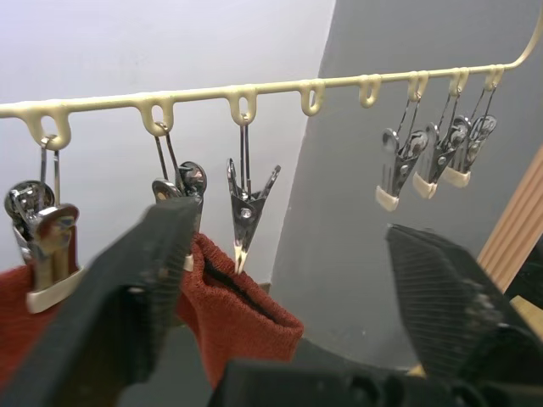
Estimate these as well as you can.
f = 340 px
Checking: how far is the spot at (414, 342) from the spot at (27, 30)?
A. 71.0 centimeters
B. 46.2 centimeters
A.
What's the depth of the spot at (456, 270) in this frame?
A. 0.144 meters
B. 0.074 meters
B.
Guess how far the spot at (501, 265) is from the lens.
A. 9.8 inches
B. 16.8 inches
B.
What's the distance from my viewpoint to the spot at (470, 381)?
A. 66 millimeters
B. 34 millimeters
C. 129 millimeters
A.
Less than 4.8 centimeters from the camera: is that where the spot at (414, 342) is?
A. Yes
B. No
B.
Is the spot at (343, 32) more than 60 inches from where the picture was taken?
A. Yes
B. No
B.
